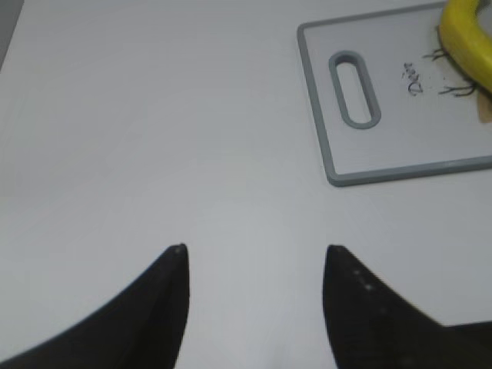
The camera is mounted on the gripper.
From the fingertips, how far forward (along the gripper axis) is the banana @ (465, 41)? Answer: 302 mm
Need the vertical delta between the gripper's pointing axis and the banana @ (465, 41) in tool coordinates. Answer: 60 mm up
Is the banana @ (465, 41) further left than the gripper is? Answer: no
